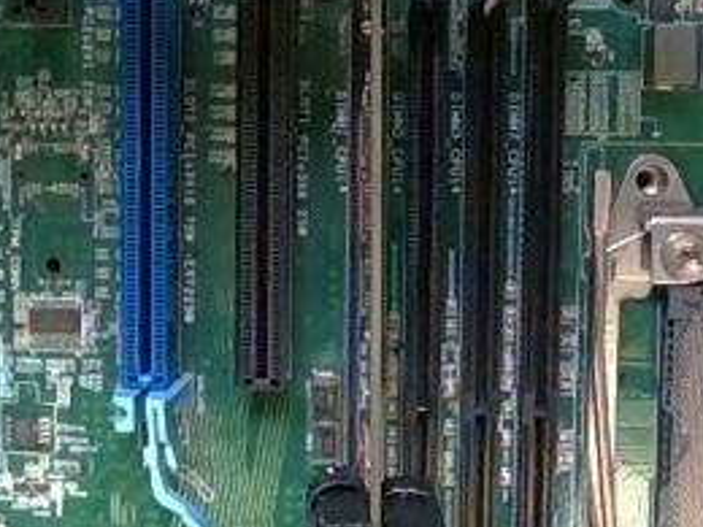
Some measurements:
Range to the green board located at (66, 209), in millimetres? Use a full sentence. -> From the lens, the green board located at (66, 209) is about 193 mm away.
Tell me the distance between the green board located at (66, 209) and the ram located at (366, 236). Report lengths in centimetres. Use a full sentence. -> The 3D distance between the green board located at (66, 209) and the ram located at (366, 236) comes to 5.5 cm.
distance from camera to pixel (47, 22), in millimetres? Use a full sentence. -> Measured from the camera, pixel (47, 22) is 187 mm away.
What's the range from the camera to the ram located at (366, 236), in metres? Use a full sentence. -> The distance from the camera to the ram located at (366, 236) is 0.189 m.
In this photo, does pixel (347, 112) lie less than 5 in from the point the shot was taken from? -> No.
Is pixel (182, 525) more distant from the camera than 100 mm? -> Yes.
